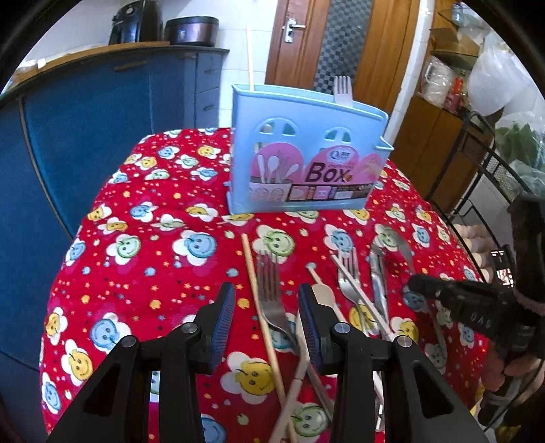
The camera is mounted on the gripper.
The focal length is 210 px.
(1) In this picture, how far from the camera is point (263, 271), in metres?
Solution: 0.180 metres
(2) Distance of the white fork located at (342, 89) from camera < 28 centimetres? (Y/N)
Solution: Y
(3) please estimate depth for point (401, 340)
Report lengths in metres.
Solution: 0.062 metres
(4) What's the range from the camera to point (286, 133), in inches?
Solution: 6.6 inches
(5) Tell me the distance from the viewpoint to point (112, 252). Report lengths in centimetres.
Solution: 16.2 centimetres
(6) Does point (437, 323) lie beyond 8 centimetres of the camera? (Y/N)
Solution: Y
